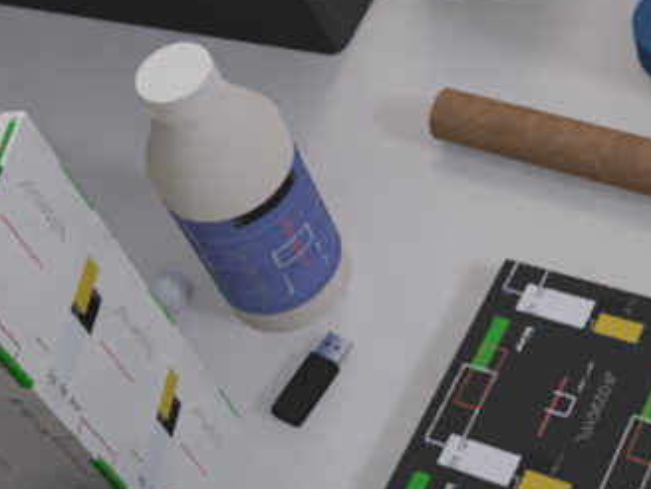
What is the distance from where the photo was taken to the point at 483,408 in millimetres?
585

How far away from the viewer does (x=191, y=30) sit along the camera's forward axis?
780mm

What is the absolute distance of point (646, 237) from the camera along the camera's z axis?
2.045 ft

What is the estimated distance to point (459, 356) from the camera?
0.603 metres

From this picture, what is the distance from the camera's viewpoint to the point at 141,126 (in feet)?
2.480

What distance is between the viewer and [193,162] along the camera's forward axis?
1.879 feet

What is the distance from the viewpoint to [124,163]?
744mm
